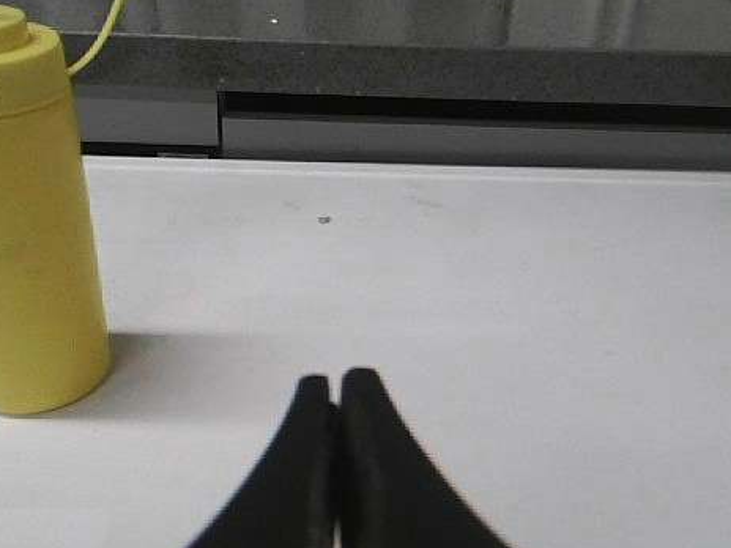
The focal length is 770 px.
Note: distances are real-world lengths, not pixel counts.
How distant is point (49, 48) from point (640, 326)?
0.329 metres

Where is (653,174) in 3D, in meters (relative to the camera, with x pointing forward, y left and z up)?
(0.603, -0.220, 0.077)

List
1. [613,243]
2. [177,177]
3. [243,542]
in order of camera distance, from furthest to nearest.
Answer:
[177,177] → [613,243] → [243,542]

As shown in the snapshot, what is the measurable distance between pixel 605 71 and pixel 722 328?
208mm

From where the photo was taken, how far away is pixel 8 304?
0.318 metres

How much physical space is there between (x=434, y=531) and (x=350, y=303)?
36.7cm

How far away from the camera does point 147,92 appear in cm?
57.0

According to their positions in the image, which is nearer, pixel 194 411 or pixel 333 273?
pixel 194 411

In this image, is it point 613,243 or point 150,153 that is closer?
point 613,243

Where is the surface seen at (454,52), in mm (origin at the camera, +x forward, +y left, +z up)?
(542, -63, 156)

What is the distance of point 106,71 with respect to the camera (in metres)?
0.546

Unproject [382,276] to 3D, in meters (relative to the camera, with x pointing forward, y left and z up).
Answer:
(0.467, -0.010, -0.001)

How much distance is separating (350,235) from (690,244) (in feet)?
0.725

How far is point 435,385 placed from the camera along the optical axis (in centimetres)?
38.7

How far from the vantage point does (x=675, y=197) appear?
57.1cm

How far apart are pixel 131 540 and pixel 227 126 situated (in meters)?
0.358

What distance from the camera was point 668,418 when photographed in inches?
14.79

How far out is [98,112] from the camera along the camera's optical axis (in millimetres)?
578

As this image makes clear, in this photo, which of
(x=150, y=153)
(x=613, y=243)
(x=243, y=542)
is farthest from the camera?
(x=150, y=153)

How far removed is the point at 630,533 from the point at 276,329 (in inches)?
7.65

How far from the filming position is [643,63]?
21.60 inches

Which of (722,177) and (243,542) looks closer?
(243,542)

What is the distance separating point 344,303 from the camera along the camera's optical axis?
17.39 inches
